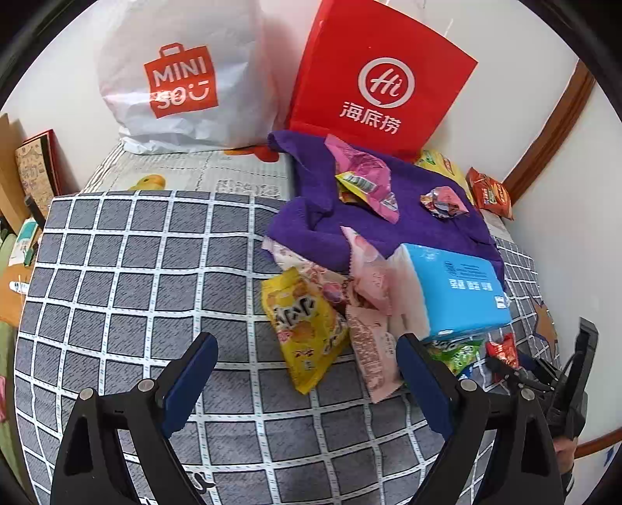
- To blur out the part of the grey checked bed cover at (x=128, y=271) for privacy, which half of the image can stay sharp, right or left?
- right
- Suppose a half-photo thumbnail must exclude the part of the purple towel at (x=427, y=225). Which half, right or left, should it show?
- left
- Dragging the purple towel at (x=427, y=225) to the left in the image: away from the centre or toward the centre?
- toward the centre
